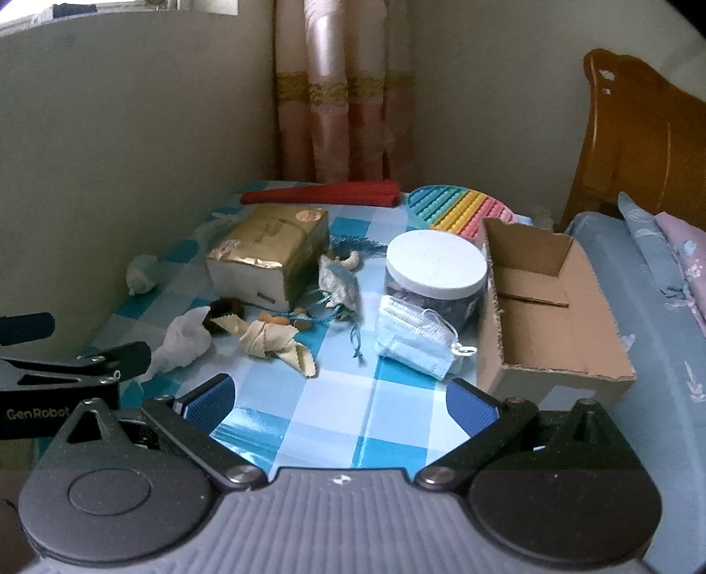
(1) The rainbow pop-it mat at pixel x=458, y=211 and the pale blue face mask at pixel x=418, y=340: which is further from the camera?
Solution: The rainbow pop-it mat.
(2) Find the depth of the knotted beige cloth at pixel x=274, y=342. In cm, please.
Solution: Roughly 28.9 centimeters.
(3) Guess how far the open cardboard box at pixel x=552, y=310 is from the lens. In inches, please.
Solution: Roughly 13.0 inches.
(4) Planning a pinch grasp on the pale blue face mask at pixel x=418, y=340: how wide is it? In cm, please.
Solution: Roughly 7.2 centimeters.
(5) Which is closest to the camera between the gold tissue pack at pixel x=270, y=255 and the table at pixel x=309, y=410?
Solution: The table.
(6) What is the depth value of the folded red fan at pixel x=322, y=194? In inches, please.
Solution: Roughly 20.9 inches.
